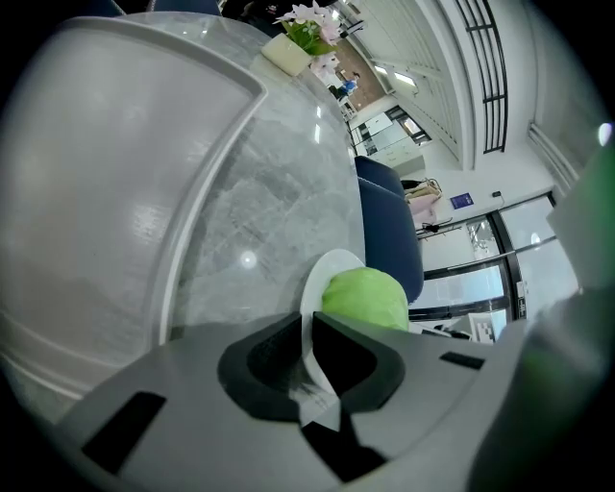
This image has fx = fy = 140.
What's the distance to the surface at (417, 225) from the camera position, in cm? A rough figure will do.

roughly 237 cm

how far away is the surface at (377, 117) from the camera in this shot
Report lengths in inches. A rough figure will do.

roughly 154 in

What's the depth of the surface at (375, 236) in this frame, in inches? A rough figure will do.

roughly 13 in

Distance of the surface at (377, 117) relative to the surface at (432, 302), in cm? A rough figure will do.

roughly 594 cm

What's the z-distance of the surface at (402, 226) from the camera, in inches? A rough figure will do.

roughly 13 in

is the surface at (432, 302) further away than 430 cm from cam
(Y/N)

N

